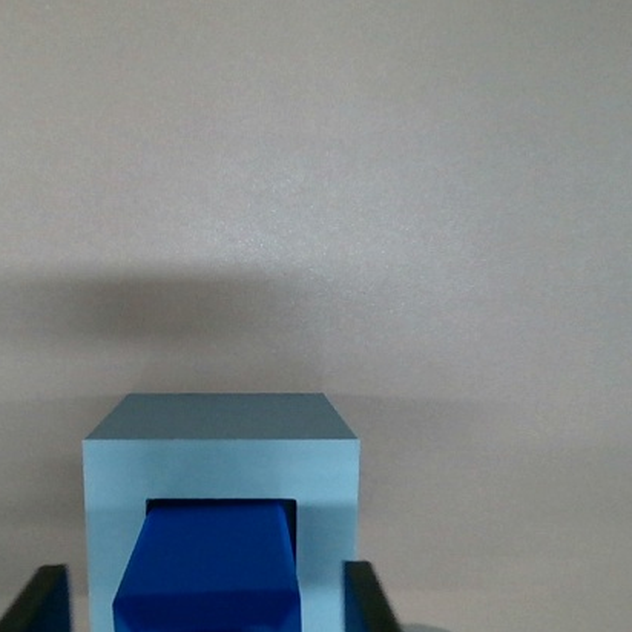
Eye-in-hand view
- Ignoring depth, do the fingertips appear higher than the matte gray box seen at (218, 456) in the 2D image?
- no
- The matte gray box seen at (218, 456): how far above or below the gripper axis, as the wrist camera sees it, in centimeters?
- up 1.9 cm
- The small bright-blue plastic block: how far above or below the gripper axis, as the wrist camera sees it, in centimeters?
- down 0.4 cm
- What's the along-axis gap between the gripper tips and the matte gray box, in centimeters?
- 4.1 cm
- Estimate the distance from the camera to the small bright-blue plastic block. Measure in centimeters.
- 14.3 cm
